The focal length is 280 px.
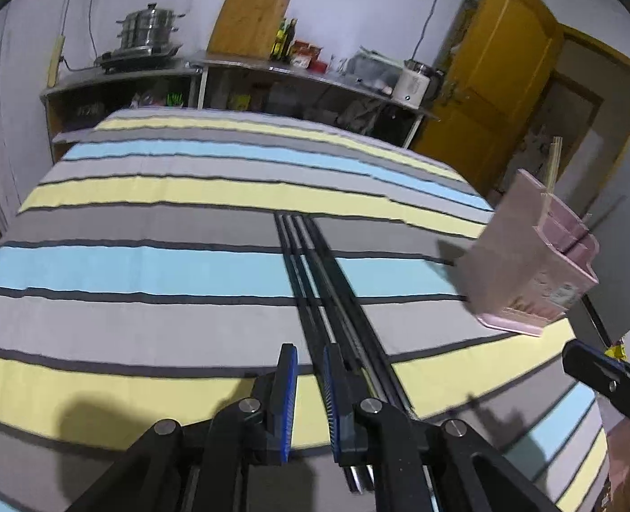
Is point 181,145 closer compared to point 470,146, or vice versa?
point 181,145

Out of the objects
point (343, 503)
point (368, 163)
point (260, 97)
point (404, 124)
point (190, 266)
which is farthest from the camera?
point (404, 124)

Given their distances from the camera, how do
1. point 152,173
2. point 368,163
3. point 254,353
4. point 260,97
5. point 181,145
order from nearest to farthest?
point 254,353 → point 152,173 → point 181,145 → point 368,163 → point 260,97

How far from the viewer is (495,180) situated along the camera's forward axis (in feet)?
9.216

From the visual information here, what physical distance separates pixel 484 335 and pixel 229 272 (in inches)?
9.50

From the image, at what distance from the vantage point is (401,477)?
0.148ft

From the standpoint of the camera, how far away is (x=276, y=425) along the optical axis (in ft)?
0.227

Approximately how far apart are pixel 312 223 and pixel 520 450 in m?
0.295

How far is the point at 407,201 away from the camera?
1.203 ft

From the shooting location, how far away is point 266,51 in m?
1.098

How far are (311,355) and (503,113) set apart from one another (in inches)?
77.03

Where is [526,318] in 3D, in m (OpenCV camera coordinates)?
(0.240, 0.064, 0.239)

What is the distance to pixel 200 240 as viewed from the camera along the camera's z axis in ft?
0.690

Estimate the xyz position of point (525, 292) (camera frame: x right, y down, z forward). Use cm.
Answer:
(20.7, 3.1, 21.1)

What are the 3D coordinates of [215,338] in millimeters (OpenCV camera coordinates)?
(-62, 50, 158)

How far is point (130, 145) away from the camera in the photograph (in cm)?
28.7

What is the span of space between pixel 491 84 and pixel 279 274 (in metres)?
1.756

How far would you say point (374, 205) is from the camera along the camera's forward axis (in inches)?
12.79

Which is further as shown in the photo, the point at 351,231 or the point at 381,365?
the point at 351,231

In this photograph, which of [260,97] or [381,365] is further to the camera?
[260,97]

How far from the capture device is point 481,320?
241 millimetres

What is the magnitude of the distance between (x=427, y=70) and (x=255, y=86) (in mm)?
844

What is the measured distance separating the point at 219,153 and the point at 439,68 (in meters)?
1.767
